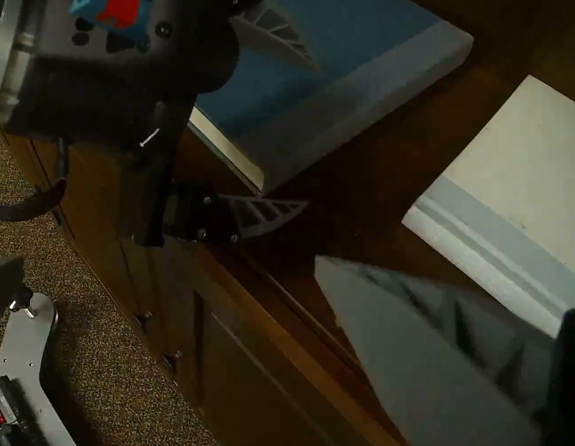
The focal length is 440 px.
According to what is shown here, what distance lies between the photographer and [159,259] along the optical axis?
361 millimetres

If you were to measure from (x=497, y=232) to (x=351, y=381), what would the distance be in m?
0.123

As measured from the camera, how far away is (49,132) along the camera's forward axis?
151 millimetres

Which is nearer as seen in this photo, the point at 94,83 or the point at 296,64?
the point at 94,83

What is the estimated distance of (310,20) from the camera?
359mm

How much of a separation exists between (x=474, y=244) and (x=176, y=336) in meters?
0.352

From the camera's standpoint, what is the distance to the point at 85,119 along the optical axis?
0.493 feet

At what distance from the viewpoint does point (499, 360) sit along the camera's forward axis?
0.266 feet

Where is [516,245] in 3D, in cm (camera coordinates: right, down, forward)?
(13.6, 1.5, 27.9)

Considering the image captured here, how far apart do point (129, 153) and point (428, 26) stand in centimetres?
30.6

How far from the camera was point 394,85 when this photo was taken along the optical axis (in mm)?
325

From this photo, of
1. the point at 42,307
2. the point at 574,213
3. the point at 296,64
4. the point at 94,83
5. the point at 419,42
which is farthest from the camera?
the point at 42,307

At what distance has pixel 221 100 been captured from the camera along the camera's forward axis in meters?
0.297

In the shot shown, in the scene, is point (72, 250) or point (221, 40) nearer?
point (221, 40)

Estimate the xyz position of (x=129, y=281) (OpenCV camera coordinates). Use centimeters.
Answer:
(-20.2, 8.4, 56.2)

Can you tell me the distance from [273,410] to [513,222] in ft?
0.726

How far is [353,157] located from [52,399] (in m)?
0.878

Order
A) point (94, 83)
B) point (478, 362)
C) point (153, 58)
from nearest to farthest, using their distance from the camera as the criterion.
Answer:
1. point (478, 362)
2. point (153, 58)
3. point (94, 83)

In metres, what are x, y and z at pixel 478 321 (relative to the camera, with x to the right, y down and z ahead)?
(0.035, 0.018, 0.086)

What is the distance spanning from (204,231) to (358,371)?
11.7 centimetres

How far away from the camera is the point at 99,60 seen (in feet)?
0.409

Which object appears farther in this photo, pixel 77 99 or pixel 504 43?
pixel 504 43

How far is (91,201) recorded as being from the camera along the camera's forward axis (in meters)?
0.465
